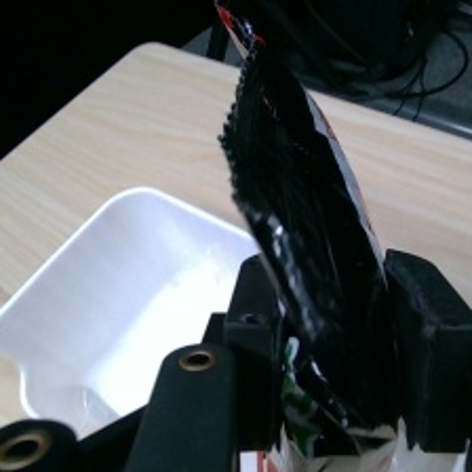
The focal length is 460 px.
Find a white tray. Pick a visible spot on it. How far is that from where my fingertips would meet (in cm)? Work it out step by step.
Where the fingertips would meet: pixel (324, 279), depth ≈ 11.2 cm
White tray: pixel (106, 285), depth ≈ 29.7 cm
Ahead = object depth − fingertip depth = 29.7 − 11.2 = 18.5 cm
Right of the fingertips ≈ -12.7 cm
Down from the fingertips ≈ 1.5 cm
Distance = √(ahead² + right² + down²) = √(18.5² + (-12.7)² + 1.5²) = 22.5 cm
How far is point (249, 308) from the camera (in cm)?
8.0
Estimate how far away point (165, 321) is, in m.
0.328
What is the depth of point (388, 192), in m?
0.356
